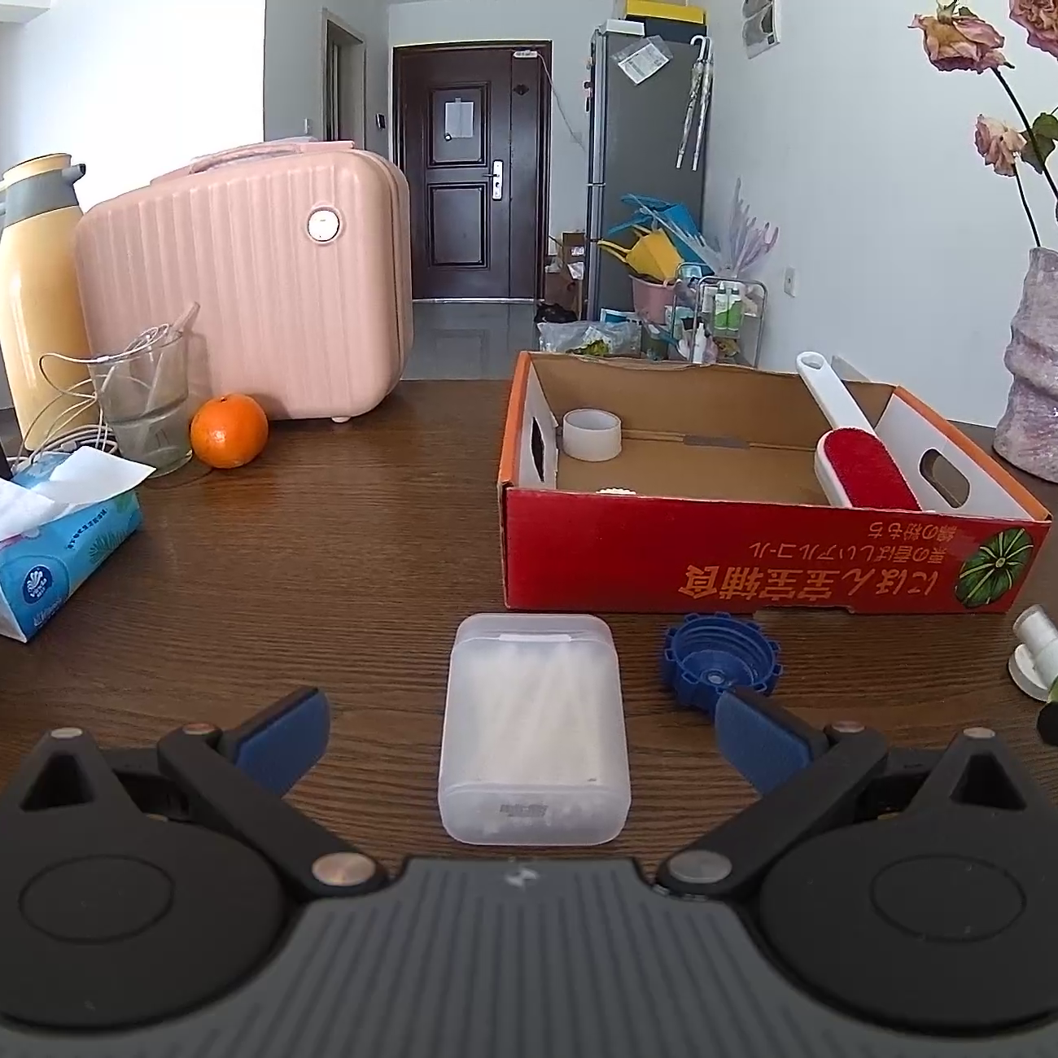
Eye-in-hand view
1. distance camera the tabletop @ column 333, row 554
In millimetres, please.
352
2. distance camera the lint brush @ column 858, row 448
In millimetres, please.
365
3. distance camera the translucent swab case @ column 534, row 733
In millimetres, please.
199
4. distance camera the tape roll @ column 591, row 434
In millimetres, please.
444
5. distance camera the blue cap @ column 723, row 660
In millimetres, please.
268
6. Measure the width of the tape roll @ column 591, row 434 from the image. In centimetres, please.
4.5
